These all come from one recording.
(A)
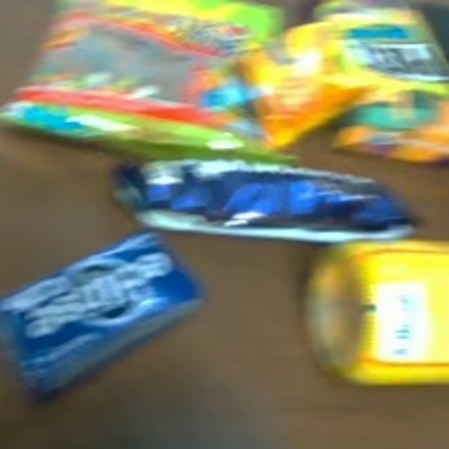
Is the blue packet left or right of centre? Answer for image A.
Left
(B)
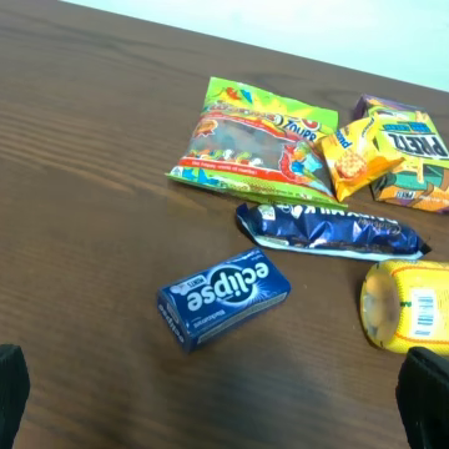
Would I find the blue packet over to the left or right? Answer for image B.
Right
